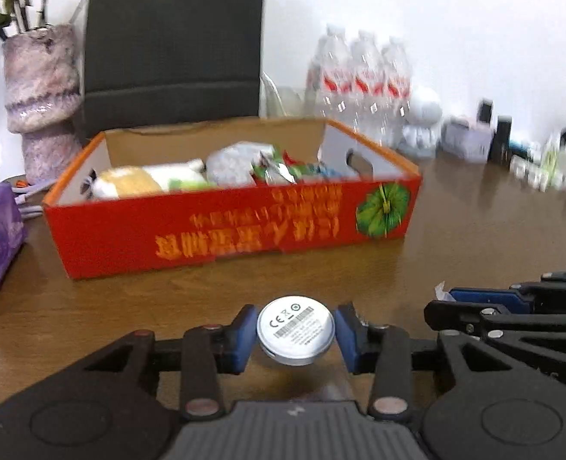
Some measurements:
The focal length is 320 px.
What distance is the round silver disc at (295,329) from the camera at in cm? Round it. Reply in plain English. The depth of the round silver disc at (295,329) is 14 centimeters.
Now determine: the surface at (92,143) or the surface at (241,203), which is farther from the camera? Reply in plain English. As for the surface at (92,143) and the surface at (241,203), the farther away is the surface at (92,143).
For this image, determine the depth of the surface at (407,136). Give it in cm. Round it. Reply in plain English. The photo places the surface at (407,136) at a depth of 60 centimeters.
which one is more distant the surface at (251,176) or the surface at (295,268)
Reply in plain English. Of the two, the surface at (251,176) and the surface at (295,268), the farther is the surface at (251,176).
Would the surface at (517,255) be more than 69 centimeters from the camera in this shot? No
Camera distance of the surface at (511,245) in cm? Round it. Reply in plain English. The distance between the lens and the surface at (511,245) is 31 centimeters.
Find the distance between the round silver disc at (295,329) and the surface at (241,203). Give it in cm. Round it. Reply in plain English. The straight-line distance between the round silver disc at (295,329) and the surface at (241,203) is 13 centimeters.
Estimate the true distance between the surface at (251,176) and the surface at (92,143). Give it in cm. Round it. Reply in plain English. The surface at (251,176) and the surface at (92,143) sit about 20 centimeters from each other.
